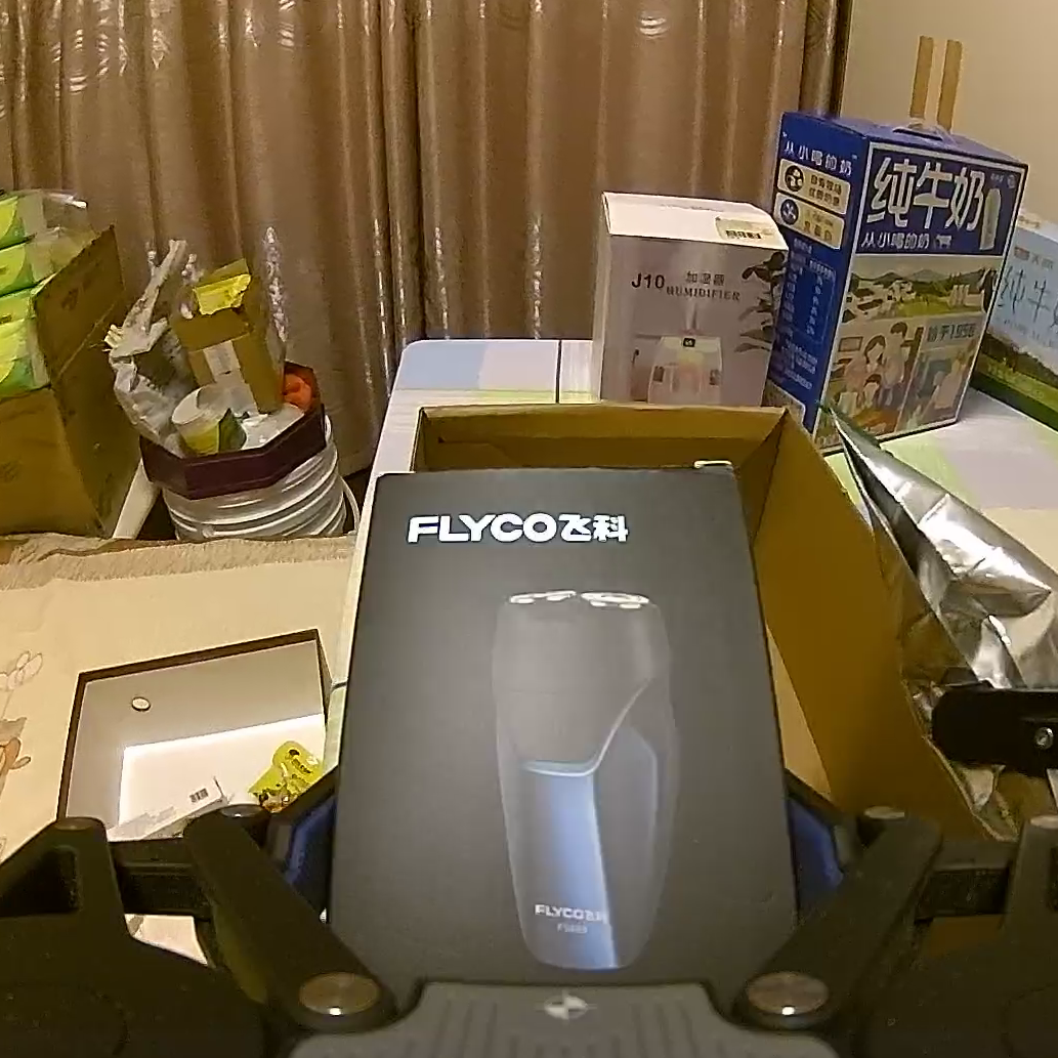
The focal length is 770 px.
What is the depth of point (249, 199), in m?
1.353
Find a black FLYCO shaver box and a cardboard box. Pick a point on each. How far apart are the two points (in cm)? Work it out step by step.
Black FLYCO shaver box: pixel (564, 774), depth ≈ 12.0 cm
Cardboard box: pixel (894, 220), depth ≈ 49.1 cm
Gap in the image plane ≈ 39.5 cm
Depth gap = 49.1 − 12.0 = 37.1 cm
Distance = √(gap in the image plane² + depth gap²) = √(39.5² + 37.1²) = 54.2 cm
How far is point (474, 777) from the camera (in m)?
0.119
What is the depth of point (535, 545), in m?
0.142
